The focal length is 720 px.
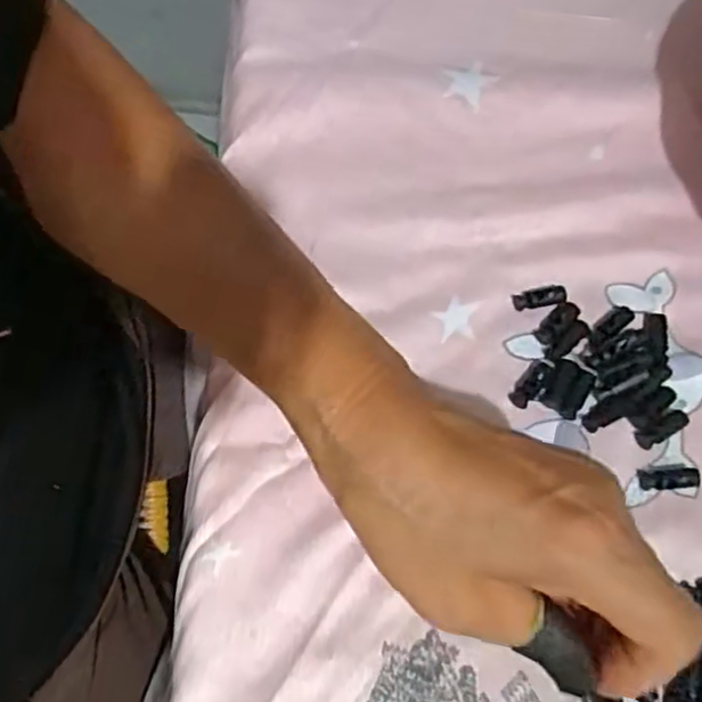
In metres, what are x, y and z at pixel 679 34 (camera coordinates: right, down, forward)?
(0.189, -0.184, 0.439)

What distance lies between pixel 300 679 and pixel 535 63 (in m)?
0.345

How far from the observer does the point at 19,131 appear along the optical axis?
0.277 metres

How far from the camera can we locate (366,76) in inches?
15.90

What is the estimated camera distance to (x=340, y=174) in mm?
380

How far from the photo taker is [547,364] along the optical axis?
35.8cm

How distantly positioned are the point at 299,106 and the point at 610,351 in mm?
204

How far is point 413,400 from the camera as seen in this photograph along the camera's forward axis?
25.0 centimetres

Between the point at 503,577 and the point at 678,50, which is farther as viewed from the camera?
the point at 678,50

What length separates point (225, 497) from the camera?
317 millimetres

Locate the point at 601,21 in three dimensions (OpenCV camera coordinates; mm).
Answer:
(145, -193, 436)

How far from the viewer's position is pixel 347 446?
24.1 cm

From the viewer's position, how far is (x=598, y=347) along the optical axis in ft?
1.179

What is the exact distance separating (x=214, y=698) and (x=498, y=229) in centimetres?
25.7

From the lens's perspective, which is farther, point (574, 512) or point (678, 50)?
point (678, 50)

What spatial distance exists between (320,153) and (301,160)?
0.036 ft

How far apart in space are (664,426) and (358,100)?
0.227 m

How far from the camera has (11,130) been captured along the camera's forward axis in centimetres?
27.7

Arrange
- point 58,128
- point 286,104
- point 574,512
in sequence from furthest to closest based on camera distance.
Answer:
point 286,104, point 58,128, point 574,512

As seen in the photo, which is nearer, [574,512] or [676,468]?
[574,512]

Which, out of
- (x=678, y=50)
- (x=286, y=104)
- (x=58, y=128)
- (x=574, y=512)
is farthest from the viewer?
(x=678, y=50)

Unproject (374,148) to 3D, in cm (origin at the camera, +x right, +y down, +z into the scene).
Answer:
(1.2, -10.8, 38.7)

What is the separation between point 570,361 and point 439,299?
0.069 metres
